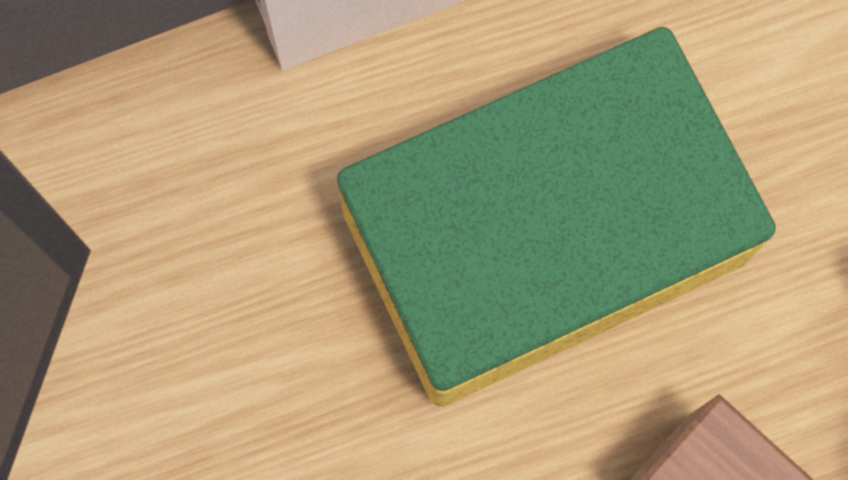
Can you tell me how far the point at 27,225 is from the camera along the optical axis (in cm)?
31.0

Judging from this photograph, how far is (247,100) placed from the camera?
0.47 metres

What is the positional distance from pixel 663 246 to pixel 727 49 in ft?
0.29

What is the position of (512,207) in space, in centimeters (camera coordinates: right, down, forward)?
(2.4, -0.9, 42.1)

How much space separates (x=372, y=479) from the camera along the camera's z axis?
444mm

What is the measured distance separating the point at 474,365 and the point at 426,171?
0.06 m

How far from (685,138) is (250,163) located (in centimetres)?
13.1

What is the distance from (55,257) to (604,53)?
171mm

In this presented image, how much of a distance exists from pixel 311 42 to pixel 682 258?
0.13 m

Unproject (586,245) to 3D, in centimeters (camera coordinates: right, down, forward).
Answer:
(4.4, 0.1, 41.9)

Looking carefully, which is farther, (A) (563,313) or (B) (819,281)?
(B) (819,281)

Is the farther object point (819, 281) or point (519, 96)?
point (819, 281)

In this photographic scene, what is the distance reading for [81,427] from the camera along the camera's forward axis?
44.7 centimetres

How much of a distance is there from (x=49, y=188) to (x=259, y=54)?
0.247 ft

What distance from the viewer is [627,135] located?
1.397 feet

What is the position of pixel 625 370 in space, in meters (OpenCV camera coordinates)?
(0.059, 0.038, 0.452)

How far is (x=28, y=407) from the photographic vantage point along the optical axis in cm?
34.9

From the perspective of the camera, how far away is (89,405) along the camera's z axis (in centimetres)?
44.8

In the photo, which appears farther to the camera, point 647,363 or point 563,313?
point 647,363

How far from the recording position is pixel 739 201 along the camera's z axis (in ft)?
1.38

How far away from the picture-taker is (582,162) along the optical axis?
1.391 feet
